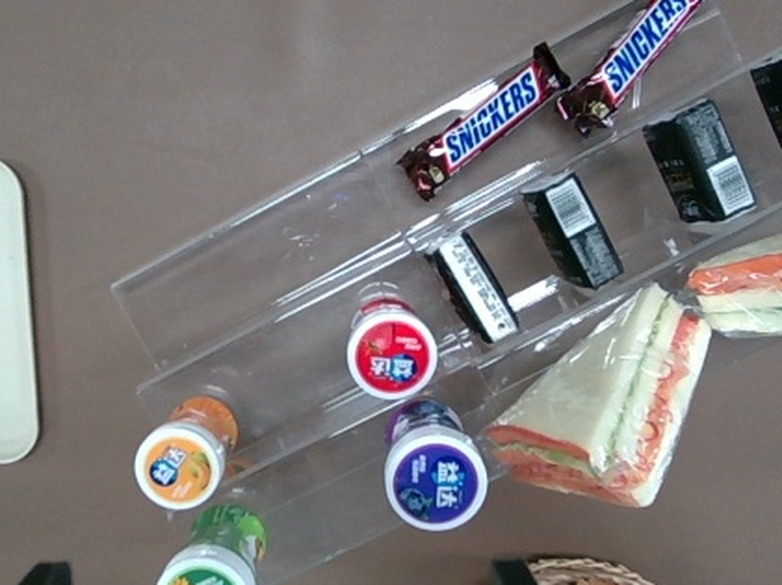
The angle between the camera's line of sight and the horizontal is 84°.
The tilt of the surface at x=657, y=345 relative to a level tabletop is 49°.
